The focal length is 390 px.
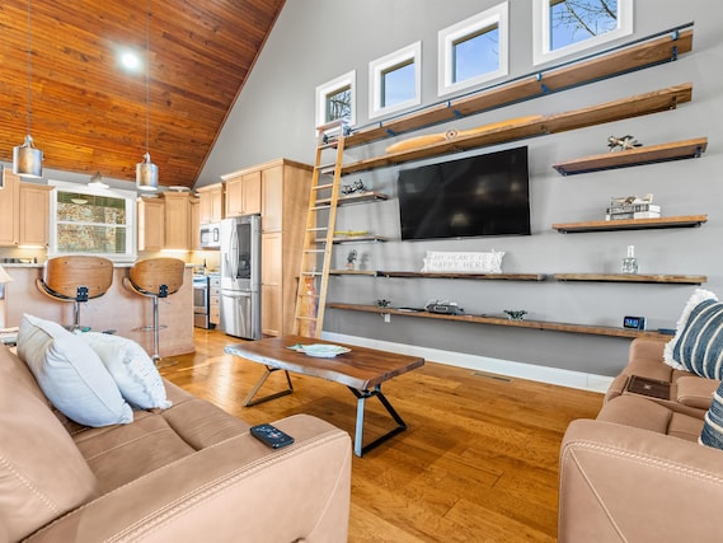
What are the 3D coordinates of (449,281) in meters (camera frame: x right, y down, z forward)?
(0.91, 0.11, 4.11)

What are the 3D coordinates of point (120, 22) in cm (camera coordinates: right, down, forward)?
(-322, -332, 518)

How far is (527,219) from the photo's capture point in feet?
11.6

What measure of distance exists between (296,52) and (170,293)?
12.8 ft

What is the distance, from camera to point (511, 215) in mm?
3618

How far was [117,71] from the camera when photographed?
5601 millimetres

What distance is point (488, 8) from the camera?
381 cm

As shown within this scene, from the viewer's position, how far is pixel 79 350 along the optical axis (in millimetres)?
1258

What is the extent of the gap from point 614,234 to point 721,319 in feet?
4.98

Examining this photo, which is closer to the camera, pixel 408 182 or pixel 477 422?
pixel 477 422

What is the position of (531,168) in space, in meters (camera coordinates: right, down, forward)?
(1.54, -0.93, 3.59)

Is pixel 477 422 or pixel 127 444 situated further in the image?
pixel 477 422

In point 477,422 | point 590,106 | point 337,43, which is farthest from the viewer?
point 337,43

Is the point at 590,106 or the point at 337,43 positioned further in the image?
the point at 337,43

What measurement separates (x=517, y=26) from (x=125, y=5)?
16.0 ft

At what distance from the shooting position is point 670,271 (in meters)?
2.97

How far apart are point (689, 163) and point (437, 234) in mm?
2024

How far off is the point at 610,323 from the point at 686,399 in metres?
1.80

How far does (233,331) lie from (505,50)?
4.69 m

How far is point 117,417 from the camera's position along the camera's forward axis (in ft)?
4.45

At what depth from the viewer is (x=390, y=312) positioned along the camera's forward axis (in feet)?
13.7

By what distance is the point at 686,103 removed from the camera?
291 centimetres

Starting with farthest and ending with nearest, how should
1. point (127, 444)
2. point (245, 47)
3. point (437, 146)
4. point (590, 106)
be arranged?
1. point (245, 47)
2. point (437, 146)
3. point (590, 106)
4. point (127, 444)
